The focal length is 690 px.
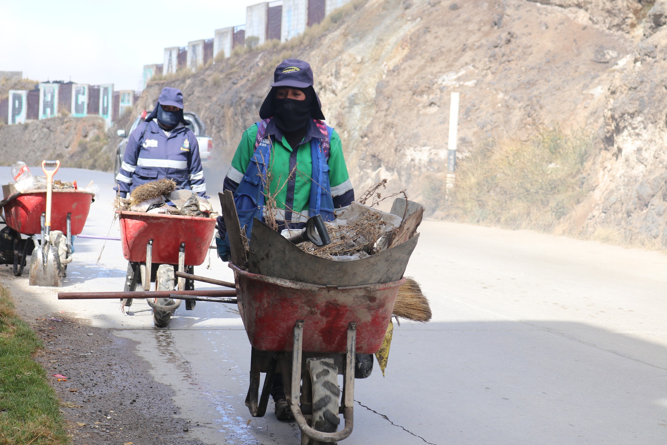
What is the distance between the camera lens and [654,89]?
655 inches

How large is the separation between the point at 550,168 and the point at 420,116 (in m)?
7.92

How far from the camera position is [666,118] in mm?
16000

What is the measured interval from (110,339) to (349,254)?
130 inches

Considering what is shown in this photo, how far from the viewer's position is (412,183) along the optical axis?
23.5 metres

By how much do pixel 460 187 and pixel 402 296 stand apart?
53.6 ft

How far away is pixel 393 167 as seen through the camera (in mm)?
25266

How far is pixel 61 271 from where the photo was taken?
8.19 m

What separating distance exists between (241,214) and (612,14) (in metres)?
22.8

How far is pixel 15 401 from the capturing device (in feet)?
12.6

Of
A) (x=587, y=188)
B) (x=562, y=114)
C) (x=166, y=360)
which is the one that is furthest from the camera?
(x=562, y=114)

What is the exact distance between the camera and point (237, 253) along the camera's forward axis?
11.8ft

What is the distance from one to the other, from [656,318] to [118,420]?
5.82 metres

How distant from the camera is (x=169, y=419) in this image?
13.4ft

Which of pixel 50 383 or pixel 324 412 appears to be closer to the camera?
pixel 324 412

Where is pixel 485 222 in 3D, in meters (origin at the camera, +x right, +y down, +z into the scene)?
(4.04, 0.01, 18.41)

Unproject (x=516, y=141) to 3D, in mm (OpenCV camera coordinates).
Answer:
(5400, -2375, 20391)

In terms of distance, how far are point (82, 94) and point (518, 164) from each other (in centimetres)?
6988

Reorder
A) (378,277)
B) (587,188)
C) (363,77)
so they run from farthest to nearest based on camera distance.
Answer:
(363,77) → (587,188) → (378,277)

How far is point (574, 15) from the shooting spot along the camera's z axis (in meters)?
24.7

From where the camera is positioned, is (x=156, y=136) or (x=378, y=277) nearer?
(x=378, y=277)

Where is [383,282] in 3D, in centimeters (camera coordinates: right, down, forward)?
(24, 28, 328)

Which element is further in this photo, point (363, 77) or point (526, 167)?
point (363, 77)
